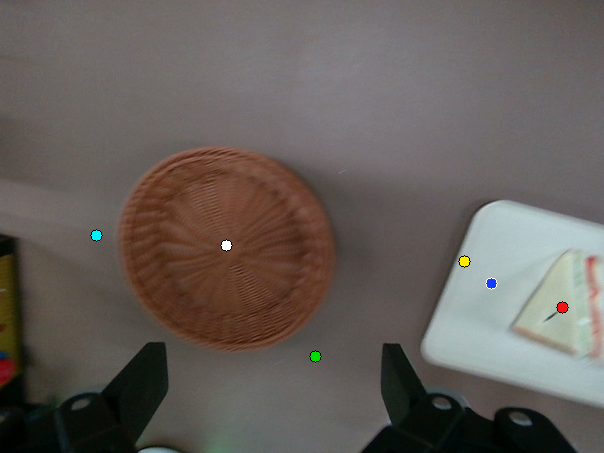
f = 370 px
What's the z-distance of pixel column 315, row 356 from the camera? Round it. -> 59 cm.
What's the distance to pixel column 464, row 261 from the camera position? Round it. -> 52 cm.
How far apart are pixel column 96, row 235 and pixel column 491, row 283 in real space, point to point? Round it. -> 59 cm.
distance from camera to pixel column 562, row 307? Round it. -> 53 cm.
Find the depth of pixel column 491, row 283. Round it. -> 53 cm.
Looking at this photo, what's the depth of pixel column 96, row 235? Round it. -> 56 cm.
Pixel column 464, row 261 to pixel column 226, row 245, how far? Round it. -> 34 cm.
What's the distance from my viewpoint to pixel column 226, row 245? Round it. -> 54 cm.
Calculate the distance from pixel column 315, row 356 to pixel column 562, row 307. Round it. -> 37 cm.
